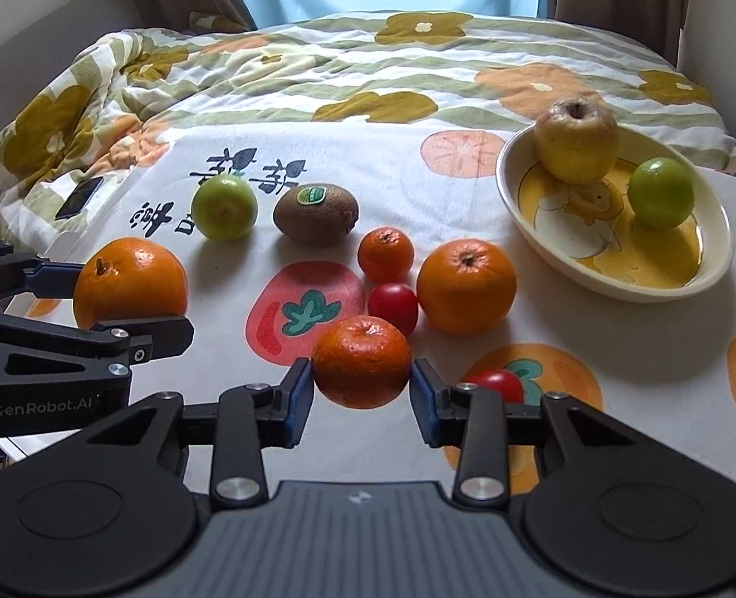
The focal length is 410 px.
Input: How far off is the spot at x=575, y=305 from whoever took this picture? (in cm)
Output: ~24.5 cm
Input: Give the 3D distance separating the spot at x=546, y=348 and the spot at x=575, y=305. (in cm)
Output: ~3.9 cm
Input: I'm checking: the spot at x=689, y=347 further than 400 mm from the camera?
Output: no
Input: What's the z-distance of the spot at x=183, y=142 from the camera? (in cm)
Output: ~43.6 cm
